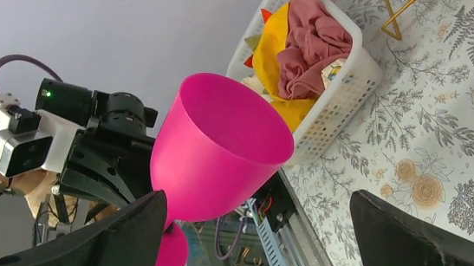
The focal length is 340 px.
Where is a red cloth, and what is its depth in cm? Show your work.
Position in the image: (318, 41)
Opposite edges: (303, 98), (324, 9)
Span in the image = √((324 - 303)² + (98 - 9)²) = 91 px
Physical span ≈ 13.4 cm
Distance from the camera = focal length · physical span / span in the image = 340 · 13.4 / 91 = 50.1 cm
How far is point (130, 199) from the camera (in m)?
0.322
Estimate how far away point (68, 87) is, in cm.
38.3
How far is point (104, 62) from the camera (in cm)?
76.1
